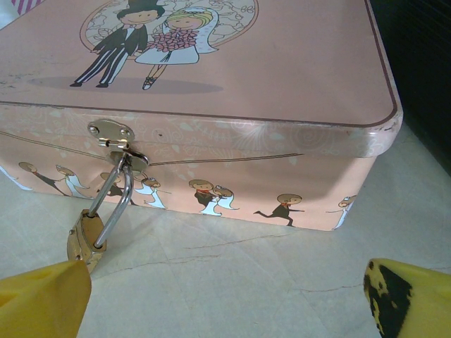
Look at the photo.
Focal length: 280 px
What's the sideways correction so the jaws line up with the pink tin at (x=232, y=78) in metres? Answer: right 0.003 meters
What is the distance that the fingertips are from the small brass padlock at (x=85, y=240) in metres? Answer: 0.096 meters
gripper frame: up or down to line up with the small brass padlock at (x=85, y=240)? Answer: down
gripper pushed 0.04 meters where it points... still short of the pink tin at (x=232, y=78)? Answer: yes
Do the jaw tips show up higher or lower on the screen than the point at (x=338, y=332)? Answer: higher
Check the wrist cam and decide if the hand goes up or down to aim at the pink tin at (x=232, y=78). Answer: up
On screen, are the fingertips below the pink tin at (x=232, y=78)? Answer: yes
